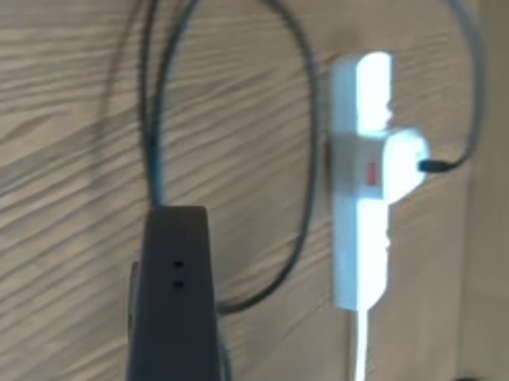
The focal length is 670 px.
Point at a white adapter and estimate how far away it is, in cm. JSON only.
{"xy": [378, 153], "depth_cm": 48.7}
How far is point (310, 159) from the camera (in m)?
0.50
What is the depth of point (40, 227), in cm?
29.7
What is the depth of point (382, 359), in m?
0.69
